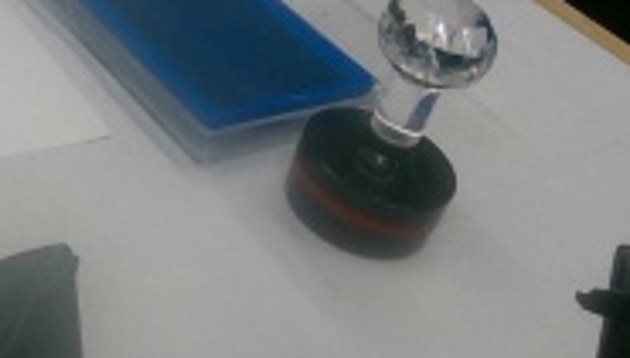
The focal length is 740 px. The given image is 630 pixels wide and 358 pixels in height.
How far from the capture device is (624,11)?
6.210 ft

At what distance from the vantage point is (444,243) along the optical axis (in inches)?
10.03

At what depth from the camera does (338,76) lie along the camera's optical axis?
289 millimetres

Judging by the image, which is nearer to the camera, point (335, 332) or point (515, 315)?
point (335, 332)

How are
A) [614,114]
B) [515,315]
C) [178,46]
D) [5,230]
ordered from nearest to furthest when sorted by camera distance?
[5,230], [515,315], [178,46], [614,114]

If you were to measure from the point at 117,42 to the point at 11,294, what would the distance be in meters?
0.194

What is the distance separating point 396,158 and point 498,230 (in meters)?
0.065

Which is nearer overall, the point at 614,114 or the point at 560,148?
the point at 560,148

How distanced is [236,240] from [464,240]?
8.6 cm

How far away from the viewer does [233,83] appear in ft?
0.856

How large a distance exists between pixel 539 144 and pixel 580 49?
0.139 meters

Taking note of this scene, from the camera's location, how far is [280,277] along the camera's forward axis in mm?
214

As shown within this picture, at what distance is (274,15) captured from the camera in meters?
0.312

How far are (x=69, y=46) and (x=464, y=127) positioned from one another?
0.165 meters

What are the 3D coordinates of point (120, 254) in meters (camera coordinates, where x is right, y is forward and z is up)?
(-0.053, 0.200, -0.021)

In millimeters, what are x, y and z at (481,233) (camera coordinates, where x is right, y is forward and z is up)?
(59, 268, -20)

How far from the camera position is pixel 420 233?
23.5 centimetres

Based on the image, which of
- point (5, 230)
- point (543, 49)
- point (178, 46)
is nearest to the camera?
point (5, 230)

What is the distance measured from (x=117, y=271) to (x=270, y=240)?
0.050m

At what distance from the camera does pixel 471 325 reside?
227mm

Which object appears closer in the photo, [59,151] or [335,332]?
[335,332]

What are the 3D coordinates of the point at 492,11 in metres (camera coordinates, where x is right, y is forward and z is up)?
(0.102, 0.450, 0.096)

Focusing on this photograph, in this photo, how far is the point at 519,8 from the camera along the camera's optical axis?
1.545 feet
